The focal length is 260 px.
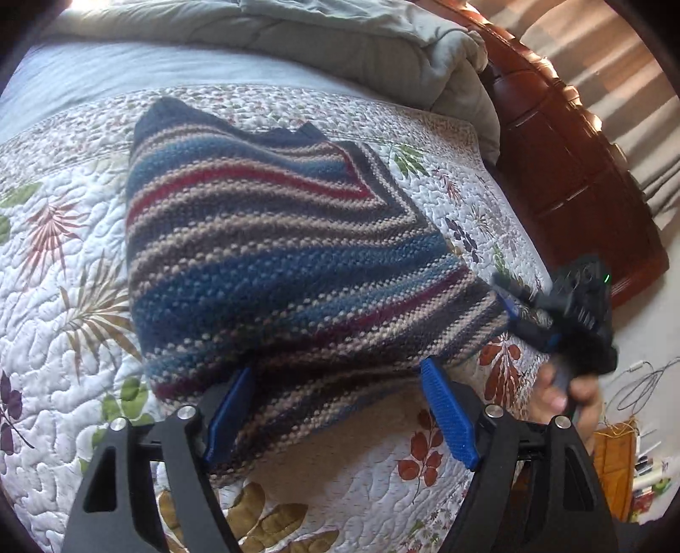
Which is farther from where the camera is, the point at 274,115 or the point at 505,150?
the point at 505,150

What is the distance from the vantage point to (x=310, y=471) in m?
0.15

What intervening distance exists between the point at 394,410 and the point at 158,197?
0.23m

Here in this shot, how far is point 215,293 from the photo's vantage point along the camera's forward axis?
104 millimetres

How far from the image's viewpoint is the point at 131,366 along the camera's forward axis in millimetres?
123

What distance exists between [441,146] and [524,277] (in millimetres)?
377

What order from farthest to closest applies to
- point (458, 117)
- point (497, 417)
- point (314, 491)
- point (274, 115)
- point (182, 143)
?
point (458, 117) → point (274, 115) → point (314, 491) → point (182, 143) → point (497, 417)

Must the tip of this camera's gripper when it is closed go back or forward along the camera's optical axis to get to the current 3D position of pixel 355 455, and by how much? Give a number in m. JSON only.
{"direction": "forward", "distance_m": 0.041}

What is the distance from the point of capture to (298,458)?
152 mm

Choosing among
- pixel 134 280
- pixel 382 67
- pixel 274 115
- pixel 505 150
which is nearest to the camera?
pixel 134 280

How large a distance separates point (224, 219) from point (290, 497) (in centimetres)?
18.0

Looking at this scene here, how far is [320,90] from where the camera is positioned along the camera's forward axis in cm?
38.7

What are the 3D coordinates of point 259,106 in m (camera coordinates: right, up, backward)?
(-0.115, 0.260, -0.292)

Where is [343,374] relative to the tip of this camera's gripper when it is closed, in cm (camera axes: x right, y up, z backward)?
(0.2, -1.3, -1.2)

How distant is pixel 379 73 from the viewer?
0.47m

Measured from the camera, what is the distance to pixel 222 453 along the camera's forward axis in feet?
0.21

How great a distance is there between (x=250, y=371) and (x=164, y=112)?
204mm

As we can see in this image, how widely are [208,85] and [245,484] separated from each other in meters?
0.49

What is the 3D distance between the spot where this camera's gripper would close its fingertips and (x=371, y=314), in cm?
3.1

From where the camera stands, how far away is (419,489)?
0.18 metres

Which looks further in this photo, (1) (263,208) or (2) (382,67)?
(2) (382,67)

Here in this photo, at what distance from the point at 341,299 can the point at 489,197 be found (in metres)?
0.65

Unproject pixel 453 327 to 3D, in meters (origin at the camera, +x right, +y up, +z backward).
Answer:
(0.081, -0.027, -0.171)

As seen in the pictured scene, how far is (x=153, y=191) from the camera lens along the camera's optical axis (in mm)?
107

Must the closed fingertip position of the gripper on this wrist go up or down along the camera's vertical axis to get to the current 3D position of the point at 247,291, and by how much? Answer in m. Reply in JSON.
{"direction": "up", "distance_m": 0.034}

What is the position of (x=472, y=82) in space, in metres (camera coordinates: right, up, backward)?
(0.412, 0.642, -0.540)

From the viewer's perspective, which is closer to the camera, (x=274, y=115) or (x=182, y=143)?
(x=182, y=143)
